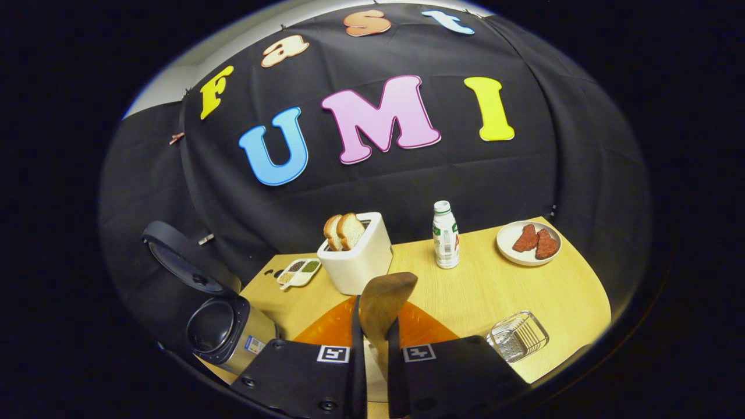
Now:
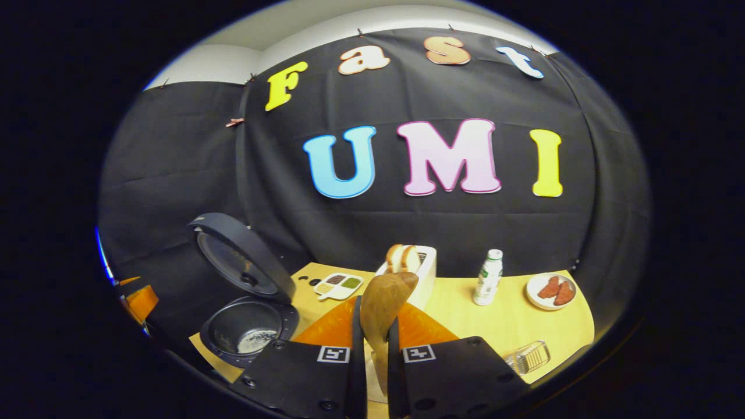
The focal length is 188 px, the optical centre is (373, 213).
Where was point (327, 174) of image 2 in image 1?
[265, 164]
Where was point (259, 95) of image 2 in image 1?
[194, 107]
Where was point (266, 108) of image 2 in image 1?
[201, 117]
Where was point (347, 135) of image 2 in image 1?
[275, 121]
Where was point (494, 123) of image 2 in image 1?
[421, 77]
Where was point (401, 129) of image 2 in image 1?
[325, 102]
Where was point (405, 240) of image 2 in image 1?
[354, 212]
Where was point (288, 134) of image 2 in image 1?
[223, 135]
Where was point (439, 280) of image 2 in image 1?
[397, 247]
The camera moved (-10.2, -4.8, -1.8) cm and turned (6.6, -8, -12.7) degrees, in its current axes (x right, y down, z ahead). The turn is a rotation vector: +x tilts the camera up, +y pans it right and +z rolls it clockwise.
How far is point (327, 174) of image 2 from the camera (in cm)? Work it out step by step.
In image 1: (265, 164)
Lens distortion: too large to triangulate
Depth: about 73.5 cm
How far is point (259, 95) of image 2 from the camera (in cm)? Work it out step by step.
In image 1: (194, 107)
Lens distortion: too large to triangulate
Depth: about 70.2 cm
